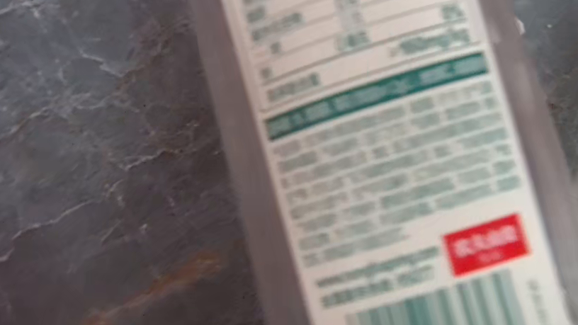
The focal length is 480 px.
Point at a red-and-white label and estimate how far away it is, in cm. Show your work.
Location: (491, 243)
Edges: (449, 257), (523, 234)
Size in the image = √((523 - 449)² + (257 - 234)²) = 77 px
Physical size ≈ 1.2 cm
Distance = focal length × physical size / size in the image = 480 × 1.2 / 77 = 7.5 cm
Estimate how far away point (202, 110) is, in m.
0.139
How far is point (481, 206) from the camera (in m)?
0.074
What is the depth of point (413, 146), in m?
0.075
